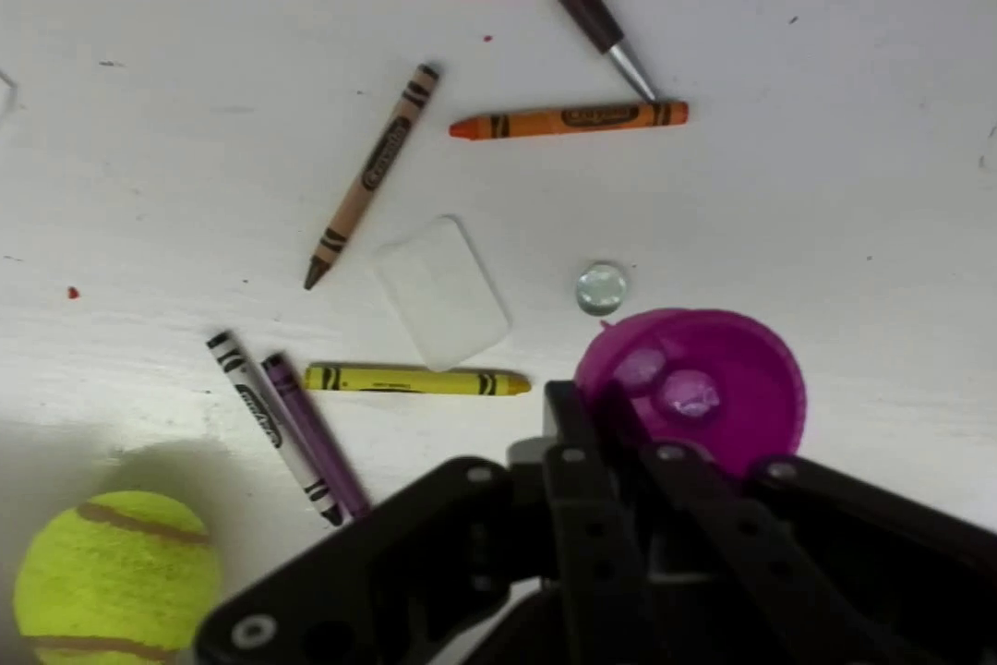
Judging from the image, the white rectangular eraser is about 5.3 centimetres long.
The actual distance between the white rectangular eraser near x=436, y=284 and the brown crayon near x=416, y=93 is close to 7.1 centimetres.
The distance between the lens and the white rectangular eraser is 26.6 centimetres.
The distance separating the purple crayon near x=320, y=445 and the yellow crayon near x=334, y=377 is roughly 2.9 centimetres.
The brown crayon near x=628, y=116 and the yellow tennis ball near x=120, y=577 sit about 23.7 centimetres from each other.
